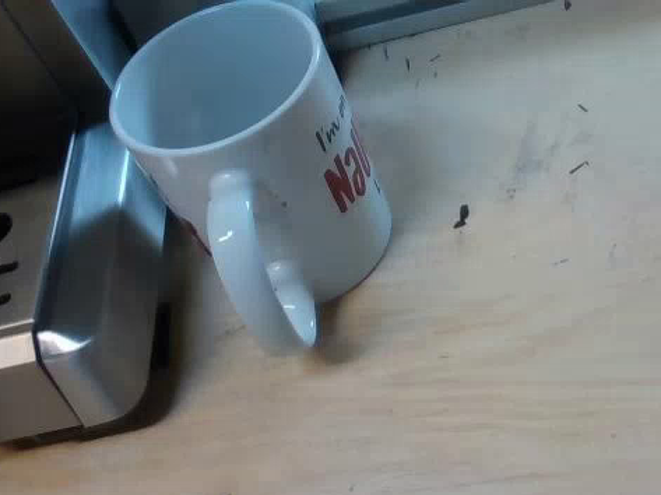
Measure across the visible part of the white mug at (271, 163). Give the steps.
Real span: about 7.3 cm
Edges: (189, 220), (350, 110)
Span in the image = sqrt((350 - 189)^2 + (220 - 110)^2) = 195 px
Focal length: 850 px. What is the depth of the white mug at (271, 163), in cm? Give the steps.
Depth = focal length * real span / span in the image = 850 * 7.3 / 195 = 31.8 cm
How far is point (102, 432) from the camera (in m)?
0.352
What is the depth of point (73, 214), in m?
0.344
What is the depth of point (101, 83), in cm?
36.4
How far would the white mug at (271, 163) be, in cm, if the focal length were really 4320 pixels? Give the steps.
Depth = focal length * real span / span in the image = 4320 * 7.3 / 195 = 161.7 cm
